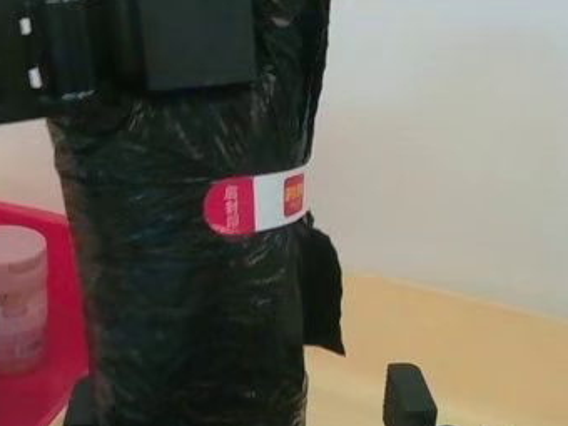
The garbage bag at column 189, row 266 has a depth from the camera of 116 mm.
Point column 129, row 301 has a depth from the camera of 119 mm.
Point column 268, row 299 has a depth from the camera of 124 mm.
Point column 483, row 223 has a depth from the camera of 457 mm.
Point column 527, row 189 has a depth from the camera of 444 mm.
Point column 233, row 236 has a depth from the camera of 116 mm.
